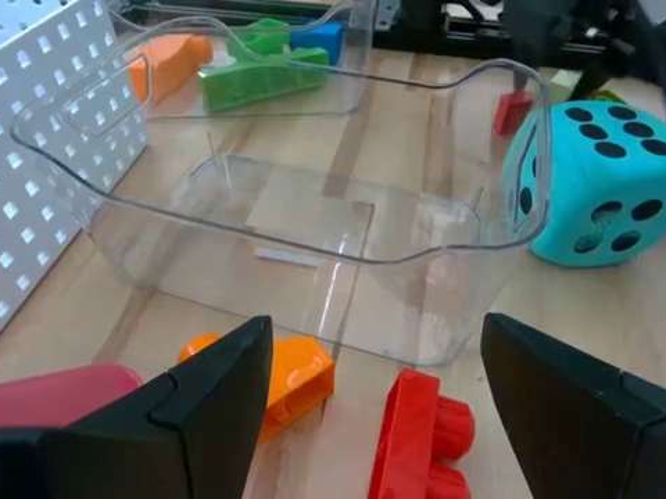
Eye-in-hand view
Prompt: depth from camera for the spot at (595, 347)
Response: ~0.253 metres

Prompt: From where this photo was taken, how far away is the red brick at (426, 430)?
Response: ~0.189 metres

Prompt: Tell me how far into the scene the orange brick at (287, 374) sits, measured from the camera.
Response: ~0.209 metres

Prompt: How far is the spot at (428, 32) from where the picture was taken?
Response: ~0.514 metres

Prompt: I'd like to know the distance between the red brick at (426, 430) and the spot at (595, 338).
Response: ~0.134 metres

Prompt: Give me the depth of the spot at (229, 442).
Response: ~0.076 metres

Prompt: I need to know which is nearer the camera, the spot at (357, 83) or the spot at (49, 305).
Response: the spot at (49, 305)

